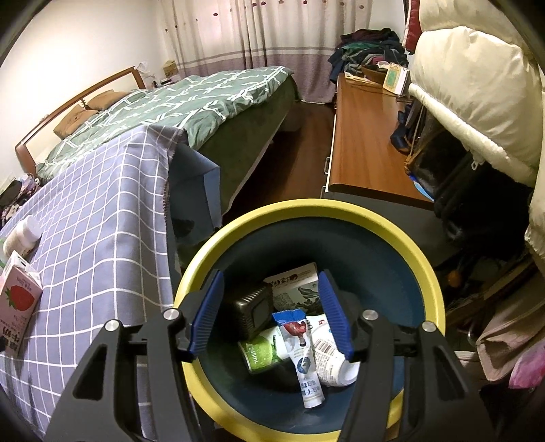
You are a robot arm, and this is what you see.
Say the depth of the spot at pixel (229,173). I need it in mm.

Maybe 902 mm.

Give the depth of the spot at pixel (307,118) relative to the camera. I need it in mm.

2082 mm, roughly.

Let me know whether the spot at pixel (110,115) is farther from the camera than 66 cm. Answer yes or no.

Yes.

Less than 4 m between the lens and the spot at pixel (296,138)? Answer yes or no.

Yes.

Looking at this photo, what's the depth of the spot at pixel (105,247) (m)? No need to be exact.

Roughly 0.14 m.

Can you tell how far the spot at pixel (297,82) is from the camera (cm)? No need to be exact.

It's about 215 cm away.

